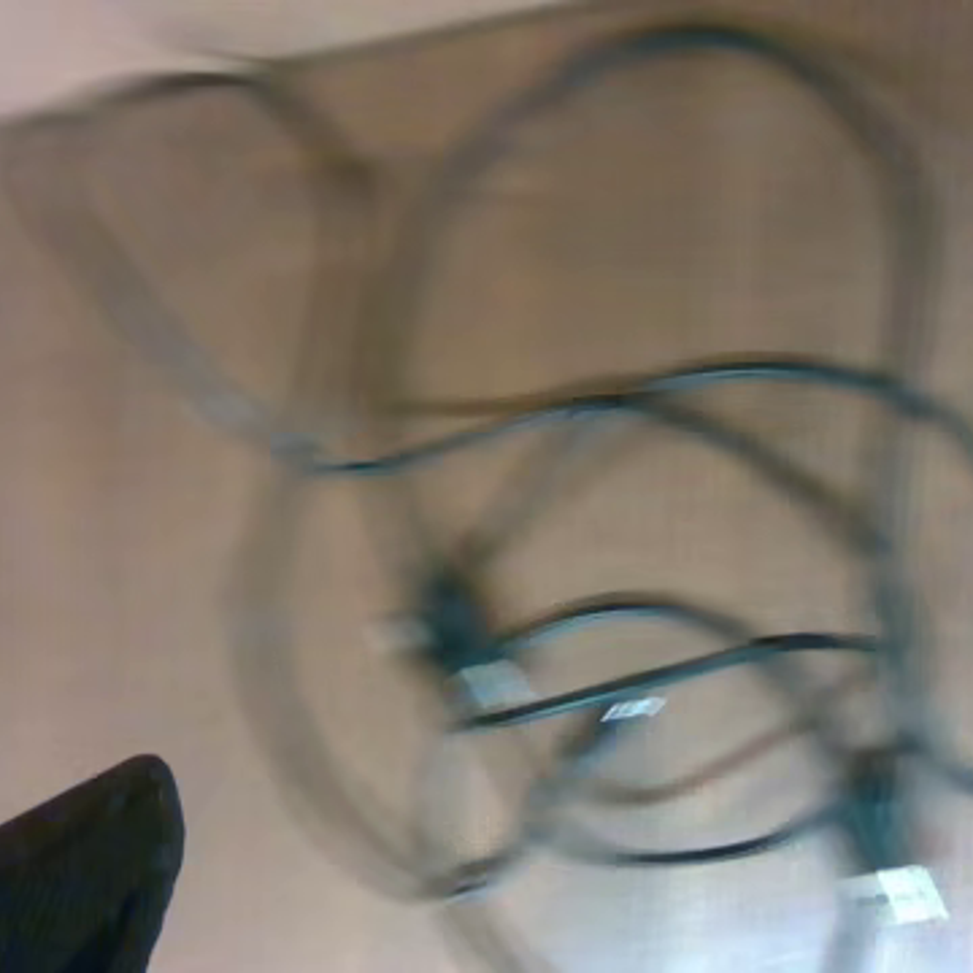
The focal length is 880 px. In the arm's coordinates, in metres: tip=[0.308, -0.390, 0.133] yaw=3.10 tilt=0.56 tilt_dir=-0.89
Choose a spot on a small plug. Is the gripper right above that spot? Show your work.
Small plug: at (890, 887)
Spot straight below the gripper: (816, 612)
Error right in the image ~ 0.019 m
Error up in the image ~ -0.068 m
Image right, in the arm's axes = (cos(yaw), sin(yaw)) = (cos(3.10), sin(3.10)) = (-0.999, 0.042)
Image up, in the arm's axes = (-sin(yaw), cos(yaw)) = (-0.042, -0.999)
Move = error right * image right + error up * image up = 0.019 * (-0.999, 0.042) + (-0.068) * (-0.042, -0.999) = (-0.016, 0.069) m
New position = tip + move = (0.308, -0.390) + (-0.016, 0.069) = (0.292, -0.321) m
Length of the move = sqrt((-0.016)**2 + 0.069**2) = 0.071 m
Lined up (within 0.02 m)? 0.071 >= 0.02, so no
